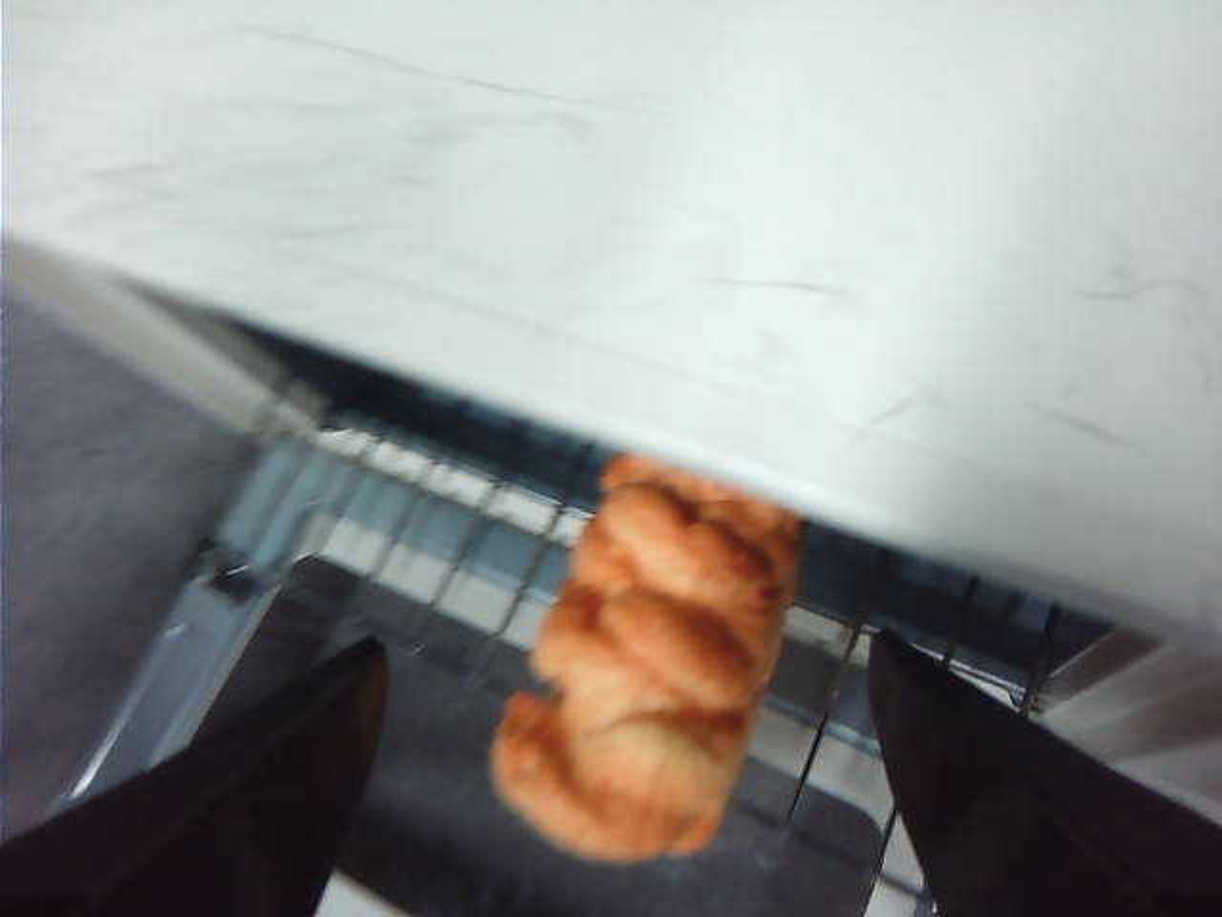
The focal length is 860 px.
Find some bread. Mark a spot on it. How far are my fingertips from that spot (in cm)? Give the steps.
Where the fingertips would meet: at (633, 662), depth ≈ 12.3 cm
Bread: at (659, 640), depth ≈ 18.7 cm
Ahead = object depth − fingertip depth = 18.7 − 12.3 = 6.4 cm
Right of the fingertips ≈ 0.6 cm
Down from the fingertips ≈ 1.1 cm
Distance = √(ahead² + right² + down²) = √(6.4² + 0.6² + 1.1²) = 6.5 cm
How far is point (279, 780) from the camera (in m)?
0.09
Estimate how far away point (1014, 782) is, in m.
0.08
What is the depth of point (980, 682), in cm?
25.6
